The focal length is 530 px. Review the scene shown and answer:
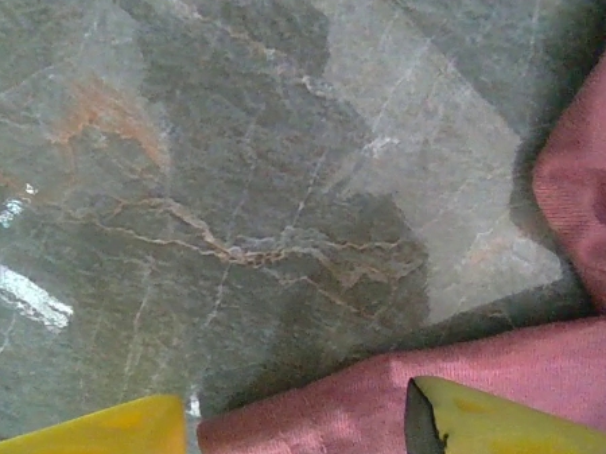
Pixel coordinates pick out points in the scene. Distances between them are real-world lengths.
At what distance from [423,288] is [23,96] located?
0.077 meters

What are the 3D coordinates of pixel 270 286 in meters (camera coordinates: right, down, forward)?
(-0.006, 0.011, 0.097)

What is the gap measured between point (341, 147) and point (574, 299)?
56mm

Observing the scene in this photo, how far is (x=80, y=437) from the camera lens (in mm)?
68

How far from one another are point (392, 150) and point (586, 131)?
0.033 m

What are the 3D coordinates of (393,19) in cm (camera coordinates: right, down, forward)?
(1.5, -3.4, 8.7)

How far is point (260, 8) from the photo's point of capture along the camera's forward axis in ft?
0.275

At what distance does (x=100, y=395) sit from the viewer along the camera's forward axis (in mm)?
99

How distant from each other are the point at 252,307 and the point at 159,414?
27mm

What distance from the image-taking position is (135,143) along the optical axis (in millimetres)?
87

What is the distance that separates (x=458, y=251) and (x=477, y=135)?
0.022 m

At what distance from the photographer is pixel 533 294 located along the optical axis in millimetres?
104

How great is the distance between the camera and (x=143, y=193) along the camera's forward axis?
0.294 feet

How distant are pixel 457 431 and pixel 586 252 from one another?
4.8 centimetres

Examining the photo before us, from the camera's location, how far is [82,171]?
0.287 feet

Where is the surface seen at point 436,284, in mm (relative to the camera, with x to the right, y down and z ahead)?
(25, 11, 101)

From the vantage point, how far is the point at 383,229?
97mm

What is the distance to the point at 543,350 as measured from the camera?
0.337 feet
